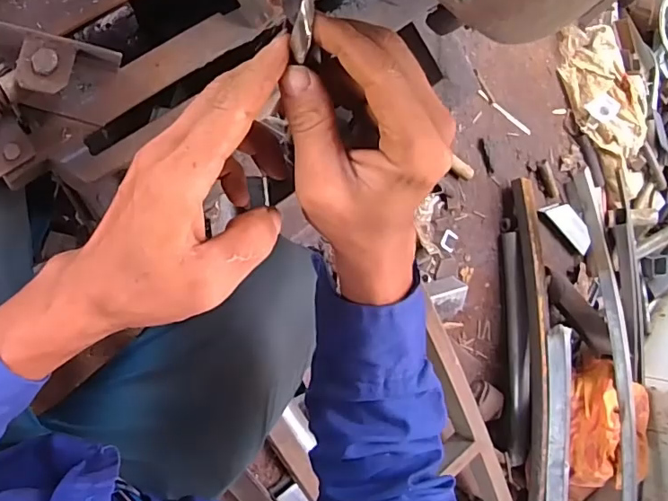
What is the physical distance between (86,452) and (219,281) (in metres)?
0.230

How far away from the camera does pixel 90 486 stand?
0.973ft

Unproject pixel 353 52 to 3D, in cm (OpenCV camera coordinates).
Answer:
(1.1, -8.4, 22.9)

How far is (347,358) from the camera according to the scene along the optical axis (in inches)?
13.63

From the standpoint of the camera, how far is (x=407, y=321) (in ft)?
1.075

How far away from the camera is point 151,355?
49.5 centimetres

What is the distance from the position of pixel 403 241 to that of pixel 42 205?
38.5cm

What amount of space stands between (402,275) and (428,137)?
110 mm

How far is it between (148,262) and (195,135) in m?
0.060

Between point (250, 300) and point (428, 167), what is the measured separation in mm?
283

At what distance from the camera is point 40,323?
10.08 inches

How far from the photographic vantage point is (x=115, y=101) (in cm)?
42.3

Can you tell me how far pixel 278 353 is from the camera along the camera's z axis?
1.661 feet

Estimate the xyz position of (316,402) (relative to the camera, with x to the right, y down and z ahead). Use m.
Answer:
(-0.008, 0.109, 0.390)

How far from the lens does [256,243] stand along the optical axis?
0.835ft

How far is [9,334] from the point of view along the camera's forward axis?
0.850 ft

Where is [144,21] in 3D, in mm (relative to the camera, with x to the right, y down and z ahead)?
(-214, -268, 577)
